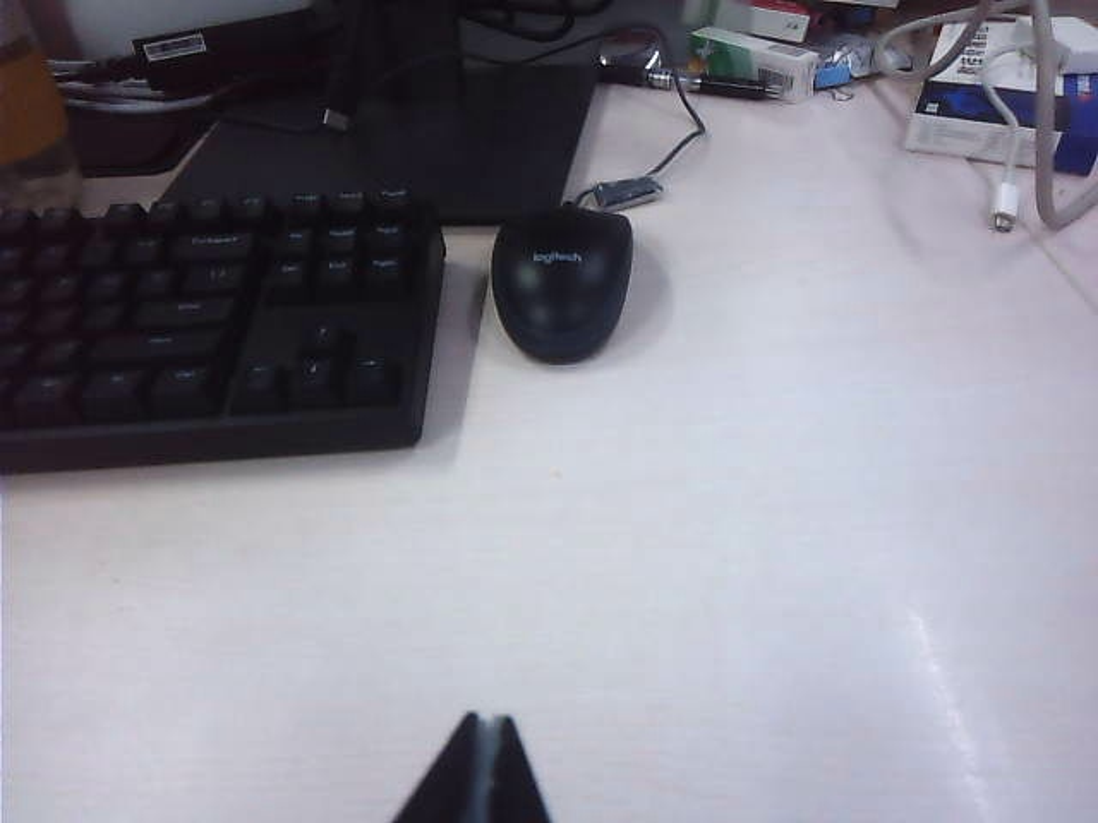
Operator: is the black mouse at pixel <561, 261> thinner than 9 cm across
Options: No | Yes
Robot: Yes
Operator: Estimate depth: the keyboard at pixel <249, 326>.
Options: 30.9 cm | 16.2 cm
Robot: 30.9 cm
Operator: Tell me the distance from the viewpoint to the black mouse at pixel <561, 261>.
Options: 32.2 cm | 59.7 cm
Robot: 32.2 cm
